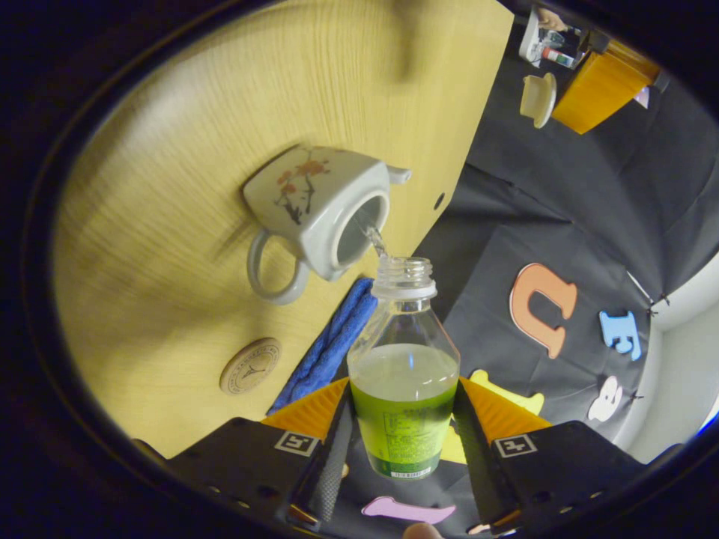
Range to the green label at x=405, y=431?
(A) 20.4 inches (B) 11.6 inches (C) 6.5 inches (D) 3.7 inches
(D)
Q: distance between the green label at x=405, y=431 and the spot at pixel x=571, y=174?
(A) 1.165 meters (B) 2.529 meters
(A)
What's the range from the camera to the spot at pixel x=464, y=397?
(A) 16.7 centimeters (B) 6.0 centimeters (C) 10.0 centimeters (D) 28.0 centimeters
(C)
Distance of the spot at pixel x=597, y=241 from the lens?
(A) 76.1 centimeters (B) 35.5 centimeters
(A)
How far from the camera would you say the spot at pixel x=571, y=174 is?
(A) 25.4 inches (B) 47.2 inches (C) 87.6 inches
(A)
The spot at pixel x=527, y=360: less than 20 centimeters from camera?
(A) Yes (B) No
(B)
